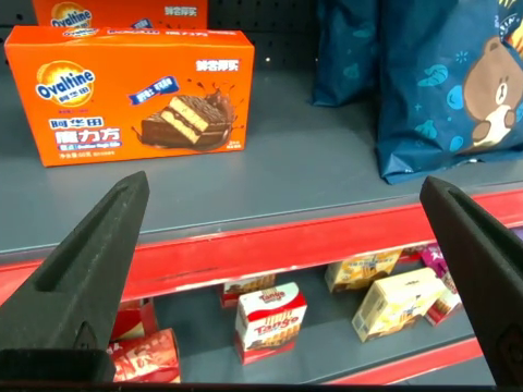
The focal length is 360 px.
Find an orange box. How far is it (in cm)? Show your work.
Position in the image: (128, 93)
Opposite edges: (20, 96), (250, 96)
Size in pixels = 250 - 20 = 230 px
True size ≈ 17.5 cm
Depth = focal length · true size / size in pixels = 360 · 17.5 / 230 = 27.4 cm
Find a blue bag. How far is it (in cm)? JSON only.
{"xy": [450, 81], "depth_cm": 31.1}
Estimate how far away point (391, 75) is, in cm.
34.1
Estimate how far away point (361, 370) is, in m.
0.61
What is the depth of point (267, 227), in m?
0.28
